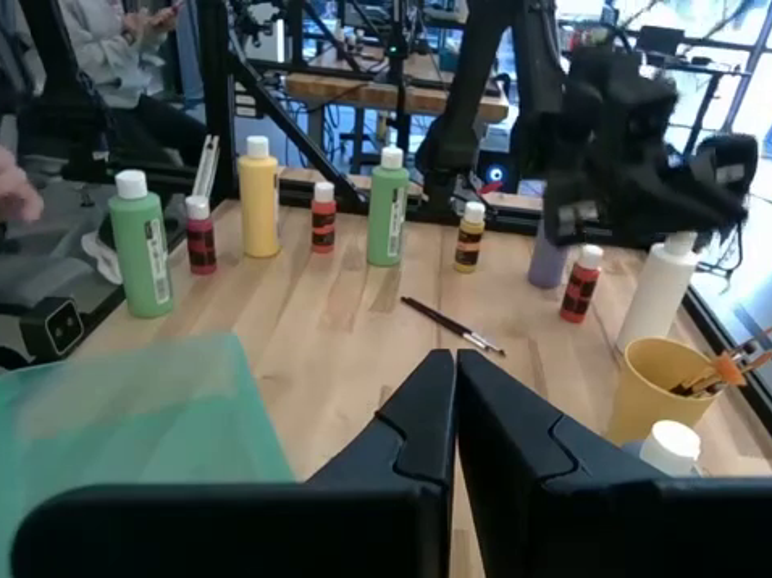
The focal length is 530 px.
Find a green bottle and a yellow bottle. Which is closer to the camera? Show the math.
Green bottle: at (139, 236), depth ≈ 54.6 cm
Yellow bottle: at (259, 167), depth ≈ 66.4 cm
Depths: 54.6 < 66.4
Answer: green bottle
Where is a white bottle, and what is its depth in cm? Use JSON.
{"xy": [671, 263], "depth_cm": 55.6}
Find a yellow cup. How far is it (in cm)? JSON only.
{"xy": [664, 362], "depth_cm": 47.7}
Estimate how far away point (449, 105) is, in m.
0.767
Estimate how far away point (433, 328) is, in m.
0.634
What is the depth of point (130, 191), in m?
0.533
